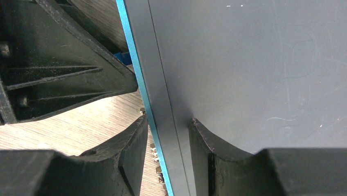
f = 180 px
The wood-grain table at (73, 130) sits 17.7 cm from the camera.
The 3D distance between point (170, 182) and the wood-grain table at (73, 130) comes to 10.9 cm.
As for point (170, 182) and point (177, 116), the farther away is point (170, 182).
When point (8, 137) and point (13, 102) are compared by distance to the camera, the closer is point (13, 102).
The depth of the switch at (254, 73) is 14.9 cm.
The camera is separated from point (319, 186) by 3.0 cm.
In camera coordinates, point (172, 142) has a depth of 15.3 cm.
